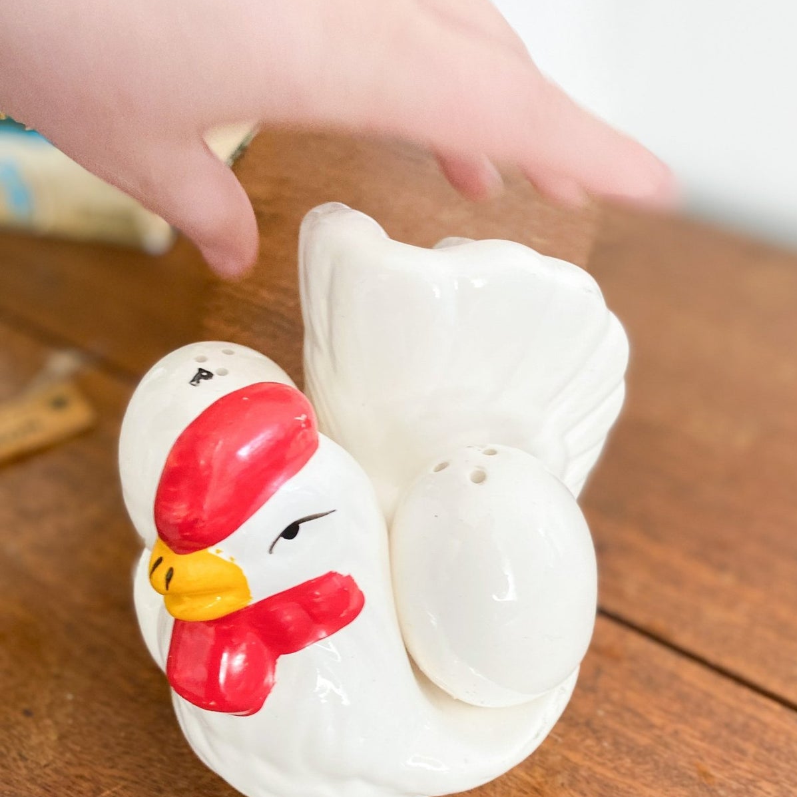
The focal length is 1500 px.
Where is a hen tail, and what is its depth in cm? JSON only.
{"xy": [455, 351], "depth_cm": 34.2}
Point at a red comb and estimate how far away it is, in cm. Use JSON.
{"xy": [232, 463], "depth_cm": 30.1}
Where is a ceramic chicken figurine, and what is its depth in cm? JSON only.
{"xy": [377, 523], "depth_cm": 33.6}
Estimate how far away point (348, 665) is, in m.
0.336
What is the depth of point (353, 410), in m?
0.348
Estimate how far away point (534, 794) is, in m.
0.393
